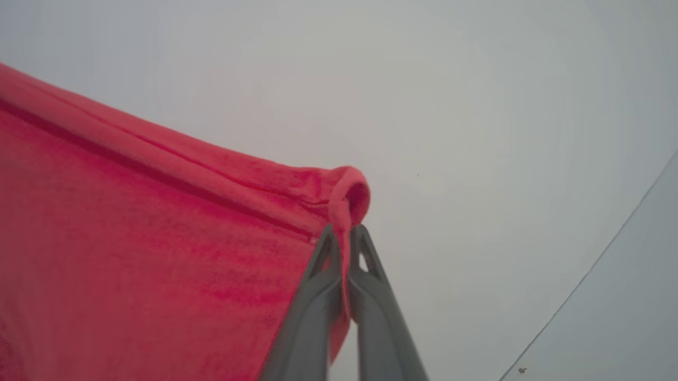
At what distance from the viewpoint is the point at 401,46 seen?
366 millimetres

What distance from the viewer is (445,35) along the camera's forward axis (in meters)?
0.36

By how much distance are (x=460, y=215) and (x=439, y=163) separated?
0.224 feet

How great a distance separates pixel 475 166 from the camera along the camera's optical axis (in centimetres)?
36.8

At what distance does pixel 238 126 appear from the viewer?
1.274ft

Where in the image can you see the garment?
(100, 235)

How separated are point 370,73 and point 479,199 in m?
0.20

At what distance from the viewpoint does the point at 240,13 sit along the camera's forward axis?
362 millimetres

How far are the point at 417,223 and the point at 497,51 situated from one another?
0.764 ft

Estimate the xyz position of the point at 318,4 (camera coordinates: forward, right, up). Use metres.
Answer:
(0.361, -0.025, 0.228)

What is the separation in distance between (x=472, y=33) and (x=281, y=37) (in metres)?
0.23

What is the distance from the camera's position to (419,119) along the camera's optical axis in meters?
0.37

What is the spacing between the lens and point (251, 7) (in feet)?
1.19

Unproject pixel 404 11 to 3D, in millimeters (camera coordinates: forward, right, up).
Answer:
(362, 80, 219)

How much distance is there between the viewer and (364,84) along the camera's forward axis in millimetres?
373
